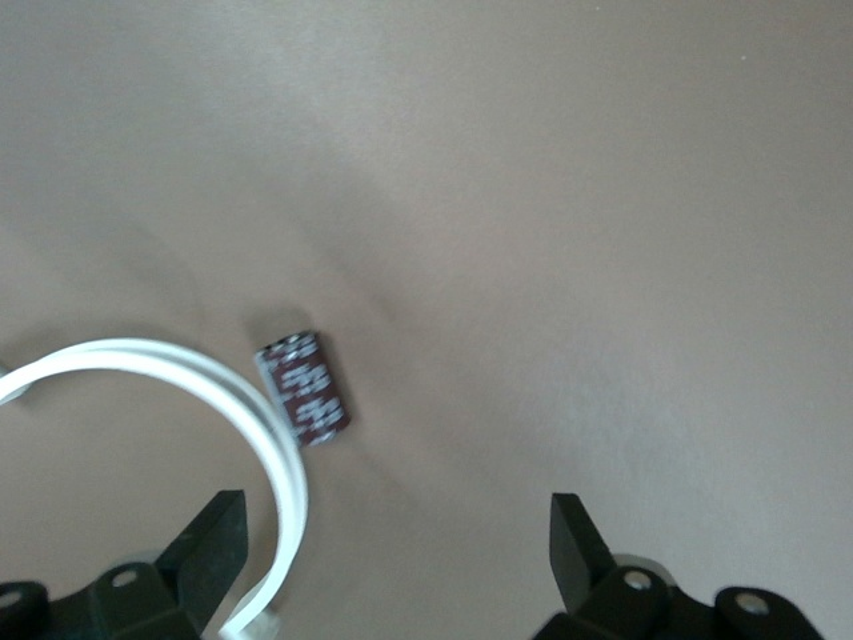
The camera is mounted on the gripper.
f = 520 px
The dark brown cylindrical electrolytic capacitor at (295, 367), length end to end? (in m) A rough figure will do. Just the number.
0.05
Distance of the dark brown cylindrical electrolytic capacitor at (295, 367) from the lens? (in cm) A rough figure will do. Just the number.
22
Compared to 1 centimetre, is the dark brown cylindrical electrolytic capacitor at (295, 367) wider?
yes
